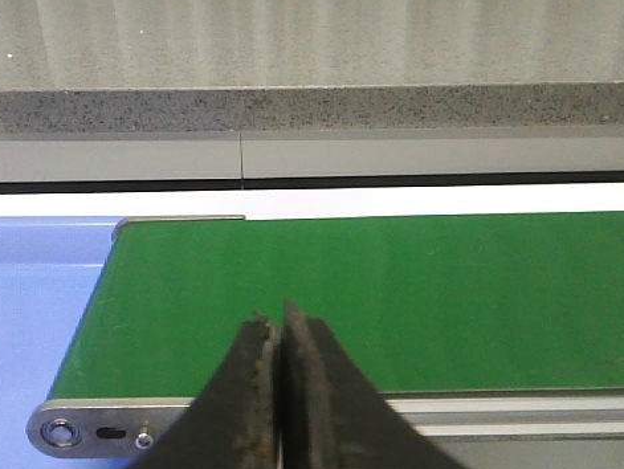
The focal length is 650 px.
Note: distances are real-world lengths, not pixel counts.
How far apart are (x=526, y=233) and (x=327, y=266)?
0.386ft

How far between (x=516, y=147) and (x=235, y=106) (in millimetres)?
250

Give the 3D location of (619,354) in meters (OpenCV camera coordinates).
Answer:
(0.130, 0.051, 0.288)

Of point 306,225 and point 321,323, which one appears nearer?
point 321,323

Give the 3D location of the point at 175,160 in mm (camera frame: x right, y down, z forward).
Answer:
(-122, -66, 574)

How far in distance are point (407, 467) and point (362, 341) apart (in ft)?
0.732

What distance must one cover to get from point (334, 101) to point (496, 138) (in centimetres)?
14.9

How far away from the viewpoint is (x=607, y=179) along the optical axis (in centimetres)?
60.4

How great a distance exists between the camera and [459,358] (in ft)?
0.933

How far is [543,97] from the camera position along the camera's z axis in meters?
0.552

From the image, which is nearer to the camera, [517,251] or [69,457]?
[69,457]

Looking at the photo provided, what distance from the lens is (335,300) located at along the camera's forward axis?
12.65 inches

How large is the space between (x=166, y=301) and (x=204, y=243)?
5.5cm

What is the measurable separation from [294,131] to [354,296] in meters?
0.265

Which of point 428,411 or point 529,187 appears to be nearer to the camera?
point 428,411

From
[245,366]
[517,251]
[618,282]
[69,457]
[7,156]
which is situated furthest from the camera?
[7,156]

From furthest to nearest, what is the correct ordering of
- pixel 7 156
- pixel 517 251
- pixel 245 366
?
pixel 7 156 > pixel 517 251 > pixel 245 366

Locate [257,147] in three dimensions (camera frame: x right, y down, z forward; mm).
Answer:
(-48, -77, 570)

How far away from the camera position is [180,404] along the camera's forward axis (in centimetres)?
25.7

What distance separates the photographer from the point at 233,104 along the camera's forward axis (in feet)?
1.777

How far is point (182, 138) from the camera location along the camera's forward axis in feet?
1.840

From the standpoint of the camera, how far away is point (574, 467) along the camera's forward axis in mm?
291

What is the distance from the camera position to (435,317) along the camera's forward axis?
309mm
